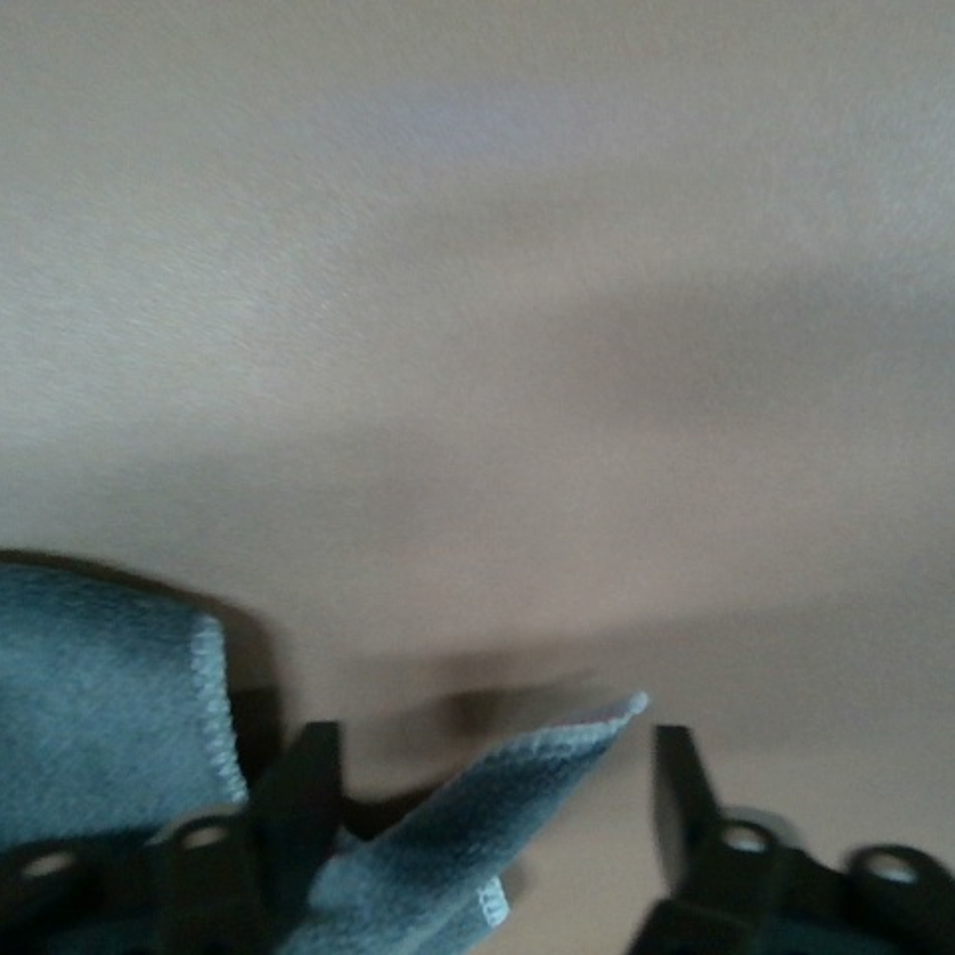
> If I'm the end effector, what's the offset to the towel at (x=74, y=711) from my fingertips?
Left 9 centimetres; up 1 centimetre; forward 1 centimetre
